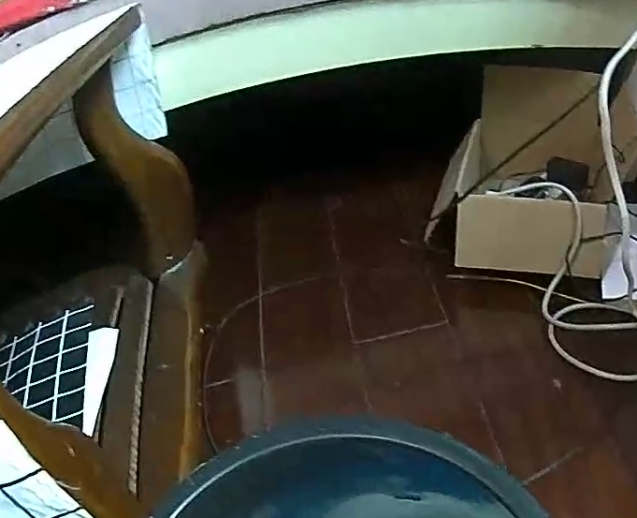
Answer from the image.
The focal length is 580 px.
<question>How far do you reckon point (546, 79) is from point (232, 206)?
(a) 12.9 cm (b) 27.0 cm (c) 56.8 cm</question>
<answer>c</answer>
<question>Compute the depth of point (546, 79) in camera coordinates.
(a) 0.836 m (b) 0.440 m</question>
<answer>a</answer>
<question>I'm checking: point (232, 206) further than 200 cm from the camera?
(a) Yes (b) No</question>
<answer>b</answer>
